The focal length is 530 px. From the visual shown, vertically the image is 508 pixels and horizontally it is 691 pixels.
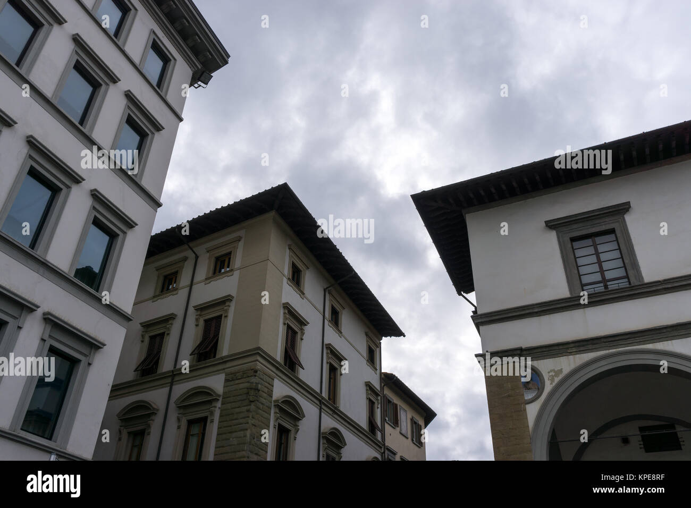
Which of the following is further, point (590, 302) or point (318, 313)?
point (318, 313)

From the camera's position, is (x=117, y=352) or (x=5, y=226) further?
(x=117, y=352)

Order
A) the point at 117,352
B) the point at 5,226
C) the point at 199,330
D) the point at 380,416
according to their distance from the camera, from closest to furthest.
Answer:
the point at 5,226 < the point at 117,352 < the point at 199,330 < the point at 380,416

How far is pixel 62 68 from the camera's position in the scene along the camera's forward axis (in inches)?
495

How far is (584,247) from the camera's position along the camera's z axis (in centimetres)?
1288

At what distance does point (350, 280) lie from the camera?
2422cm

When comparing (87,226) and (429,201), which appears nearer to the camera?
(87,226)

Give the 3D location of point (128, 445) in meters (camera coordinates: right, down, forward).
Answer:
(-7.13, 6.31, 17.56)

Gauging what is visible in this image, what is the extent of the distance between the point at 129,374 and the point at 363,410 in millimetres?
10036

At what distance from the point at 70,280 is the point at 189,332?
7876 millimetres

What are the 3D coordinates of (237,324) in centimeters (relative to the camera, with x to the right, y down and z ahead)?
(-364, 237, 1795)

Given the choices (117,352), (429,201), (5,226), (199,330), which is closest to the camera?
(5,226)

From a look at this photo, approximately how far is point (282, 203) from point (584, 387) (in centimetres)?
1251

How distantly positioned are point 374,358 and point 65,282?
58.8ft

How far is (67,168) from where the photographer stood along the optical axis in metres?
11.8

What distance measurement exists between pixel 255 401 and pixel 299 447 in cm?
290

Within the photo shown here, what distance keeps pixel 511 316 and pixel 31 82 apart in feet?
38.7

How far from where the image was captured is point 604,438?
11.7 m

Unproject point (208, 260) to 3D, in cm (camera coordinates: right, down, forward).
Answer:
(-535, 24, 2078)

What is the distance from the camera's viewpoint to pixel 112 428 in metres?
18.2

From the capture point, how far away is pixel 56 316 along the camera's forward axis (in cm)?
1077

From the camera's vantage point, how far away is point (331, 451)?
19797mm

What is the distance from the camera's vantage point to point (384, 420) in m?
25.6
